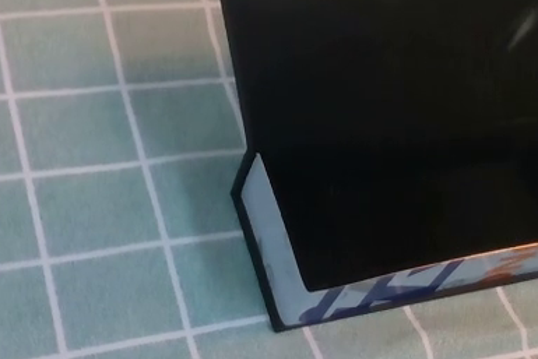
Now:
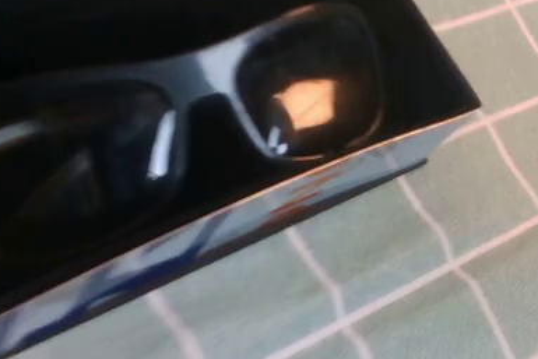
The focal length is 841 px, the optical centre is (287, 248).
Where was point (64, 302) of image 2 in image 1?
[362, 294]
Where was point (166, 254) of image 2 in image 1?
[419, 282]
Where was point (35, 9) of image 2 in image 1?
[374, 135]
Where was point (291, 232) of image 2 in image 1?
[499, 290]
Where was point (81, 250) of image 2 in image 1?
[378, 265]
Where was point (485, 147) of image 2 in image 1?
out of view
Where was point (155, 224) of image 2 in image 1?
[420, 259]
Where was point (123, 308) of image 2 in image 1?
[389, 311]
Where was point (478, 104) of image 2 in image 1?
out of view
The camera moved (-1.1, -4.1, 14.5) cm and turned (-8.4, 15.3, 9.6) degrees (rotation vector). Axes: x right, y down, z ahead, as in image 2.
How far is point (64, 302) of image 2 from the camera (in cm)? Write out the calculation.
Same point in image 1: (362, 294)
Lens distortion: small
Without the rotation = (362, 294) rotated by (8.4, -15.3, -9.6) degrees = (132, 176)
Shift in y = 176 - 302 = -126 px
Pixels from centre = 176 - 248 = -72 px
Depth = (focal length * move down - pixels from centre * move ahead) / shift = (841 * (-4.1) - (-72) * 14.5) / (-126) = (-3448.1 - (-1044)) / (-126) = -2404.1 / (-126) = 19.1 cm
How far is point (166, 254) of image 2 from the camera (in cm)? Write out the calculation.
Same point in image 1: (419, 282)
Lens distortion: small
Without the rotation = (419, 282) rotated by (8.4, -15.3, -9.6) degrees = (187, 155)
Shift in y = 155 - 254 = -99 px
Pixels from centre = 155 - 248 = -93 px
Depth = (focal length * move down - pixels from centre * move ahead) / shift = (841 * (-4.1) - (-93) * 14.5) / (-99) = (-3448.1 - (-1348.5)) / (-99) = -2099.6 / (-99) = 21.2 cm
